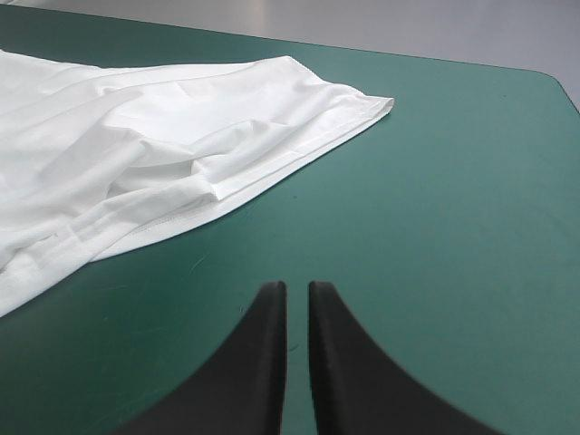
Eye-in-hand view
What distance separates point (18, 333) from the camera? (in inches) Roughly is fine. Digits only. 11
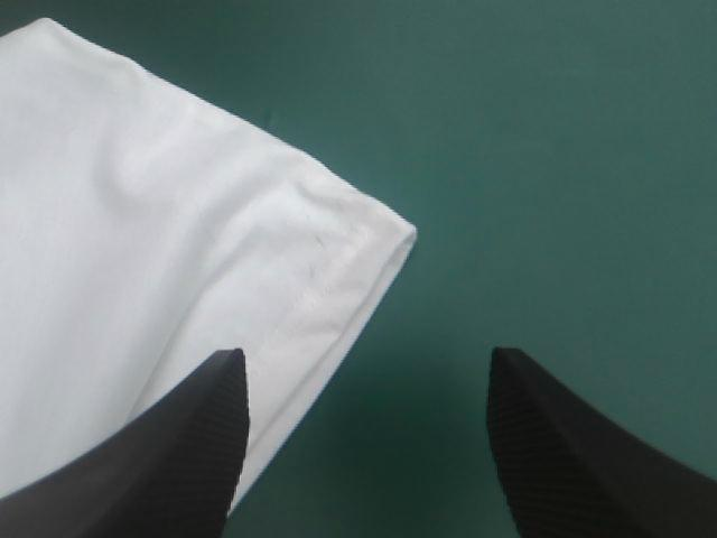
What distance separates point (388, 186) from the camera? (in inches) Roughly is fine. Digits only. 9
